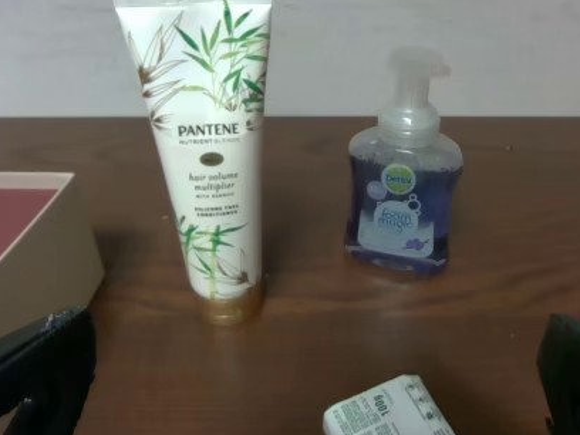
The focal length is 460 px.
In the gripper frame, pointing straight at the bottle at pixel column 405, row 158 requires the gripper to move down.
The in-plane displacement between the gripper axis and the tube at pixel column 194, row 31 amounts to 5.9 centimetres left and 4.3 centimetres up.
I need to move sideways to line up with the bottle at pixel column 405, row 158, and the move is 6.2 centimetres right.
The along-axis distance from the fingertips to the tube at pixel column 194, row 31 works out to 16.5 centimetres.
